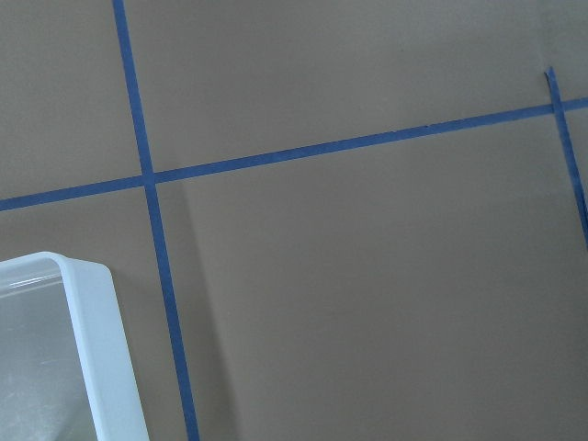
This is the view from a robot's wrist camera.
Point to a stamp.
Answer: I can't spot any stamp.
How far is the box @ [92, 339] from where the picture was taken?
Answer: 0.301 metres.
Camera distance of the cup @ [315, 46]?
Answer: This photo doesn't show any cup.
What depth would a depth sensor at the camera report for the point at [261, 57]?
Answer: It's 0.404 metres away.
